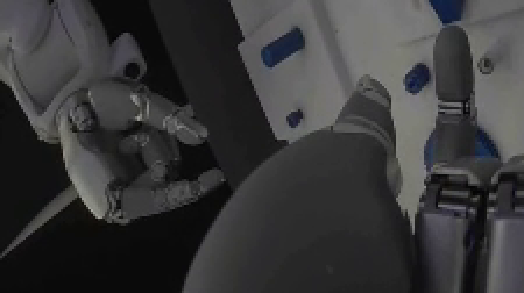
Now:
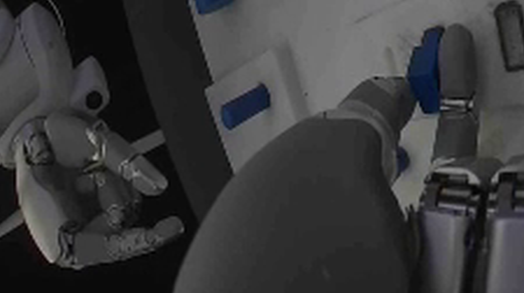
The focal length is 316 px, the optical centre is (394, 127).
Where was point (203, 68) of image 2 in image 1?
[234, 27]
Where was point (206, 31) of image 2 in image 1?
out of view
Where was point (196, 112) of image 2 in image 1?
[231, 69]
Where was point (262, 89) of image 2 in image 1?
[296, 31]
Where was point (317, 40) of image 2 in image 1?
out of view
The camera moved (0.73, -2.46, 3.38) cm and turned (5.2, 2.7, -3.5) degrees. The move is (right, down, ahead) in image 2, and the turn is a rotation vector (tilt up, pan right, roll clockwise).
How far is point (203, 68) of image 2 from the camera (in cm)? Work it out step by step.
Same point in image 1: (234, 27)
Lens distortion: too large to triangulate
Estimated depth: about 31.5 cm
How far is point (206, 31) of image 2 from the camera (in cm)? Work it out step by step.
Same point in image 1: out of view, so can't triangulate
Estimated depth: about 27.8 cm
